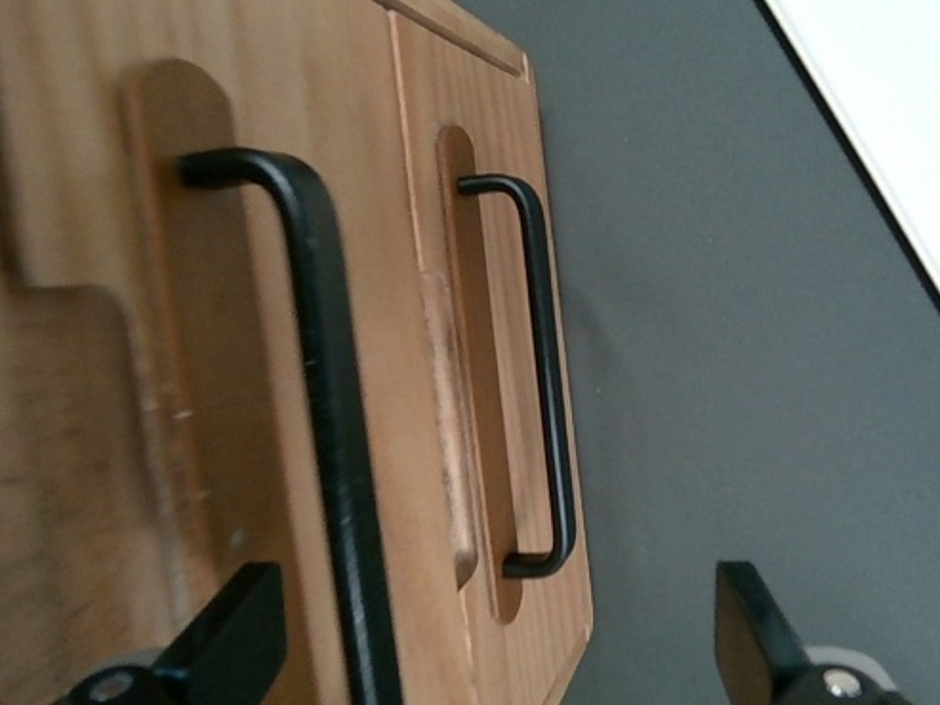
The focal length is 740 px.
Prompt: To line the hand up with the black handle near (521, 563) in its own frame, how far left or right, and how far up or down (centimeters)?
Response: It's 0.3 cm right and 6.6 cm down in the gripper's frame.

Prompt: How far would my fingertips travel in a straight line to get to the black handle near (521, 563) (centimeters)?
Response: Around 16.1 cm, I'd say.

